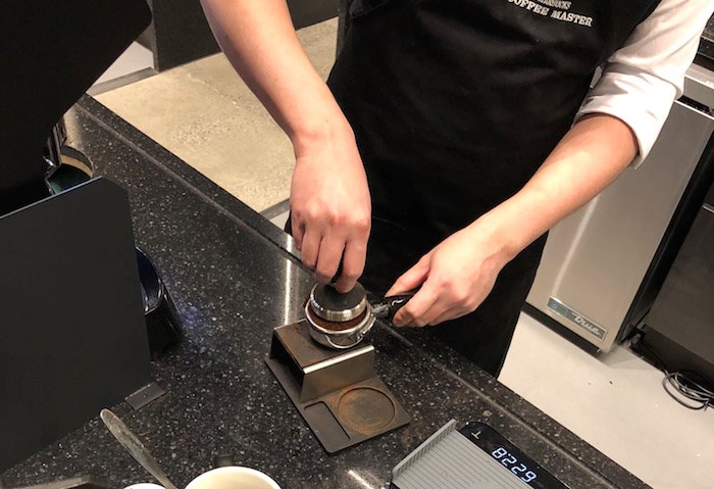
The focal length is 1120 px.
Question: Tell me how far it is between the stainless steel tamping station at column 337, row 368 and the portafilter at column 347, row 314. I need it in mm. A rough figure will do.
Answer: 60 mm

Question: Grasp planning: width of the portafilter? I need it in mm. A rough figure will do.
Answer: 67 mm

